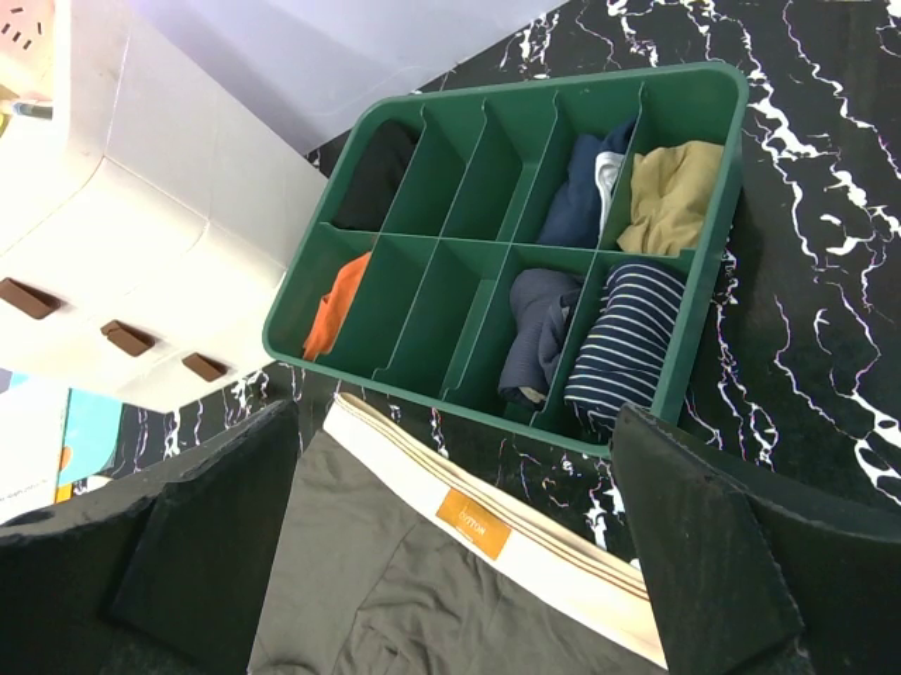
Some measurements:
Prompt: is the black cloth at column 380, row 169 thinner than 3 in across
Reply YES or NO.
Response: YES

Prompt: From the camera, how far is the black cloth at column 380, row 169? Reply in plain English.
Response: I'd estimate 17.9 in.

